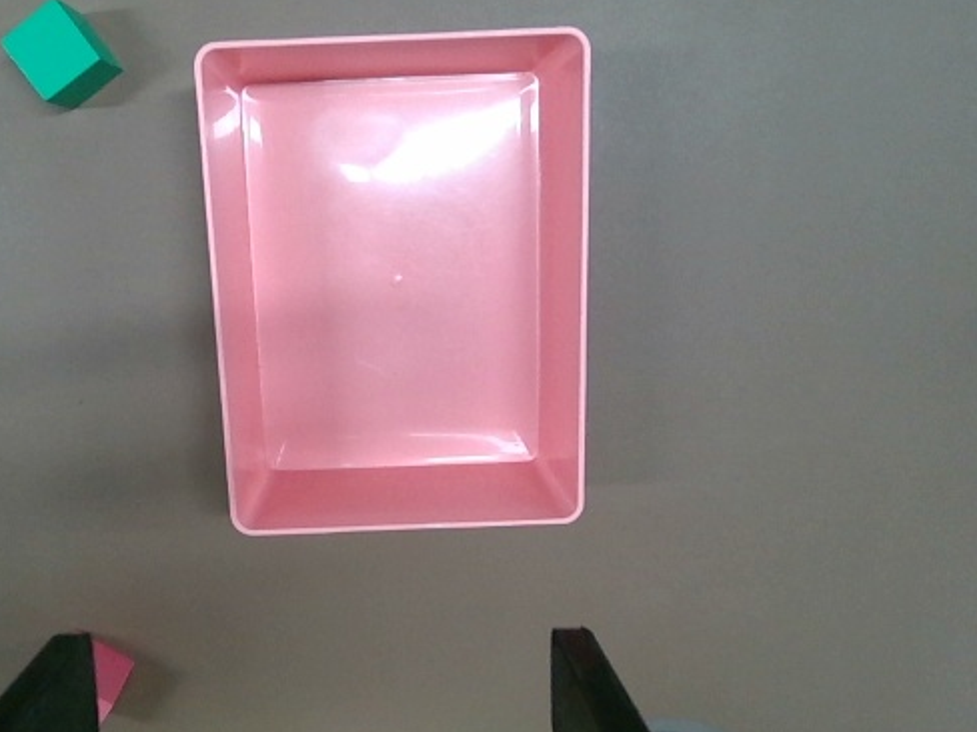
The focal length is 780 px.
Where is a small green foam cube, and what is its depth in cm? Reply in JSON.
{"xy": [57, 47], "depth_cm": 51.4}
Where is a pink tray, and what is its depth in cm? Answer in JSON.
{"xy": [399, 177], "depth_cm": 57.6}
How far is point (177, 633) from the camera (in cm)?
66.0
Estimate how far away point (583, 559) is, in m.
0.639
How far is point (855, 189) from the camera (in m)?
0.572
